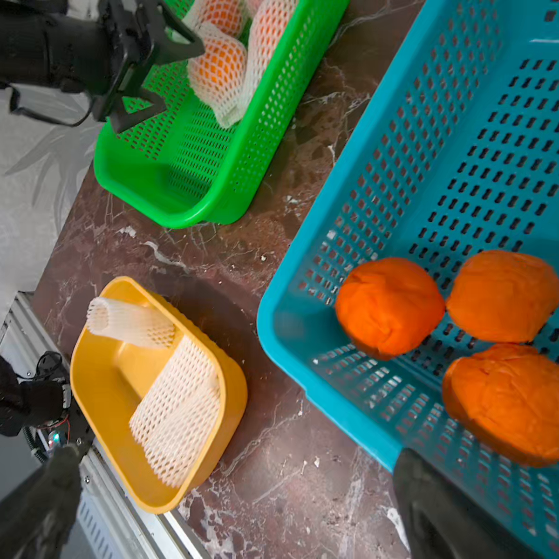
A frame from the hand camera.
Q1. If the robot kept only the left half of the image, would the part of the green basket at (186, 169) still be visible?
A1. yes

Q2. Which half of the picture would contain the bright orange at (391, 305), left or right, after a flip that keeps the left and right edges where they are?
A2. right

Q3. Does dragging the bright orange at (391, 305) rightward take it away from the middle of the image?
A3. yes

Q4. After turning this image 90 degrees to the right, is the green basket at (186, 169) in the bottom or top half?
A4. top

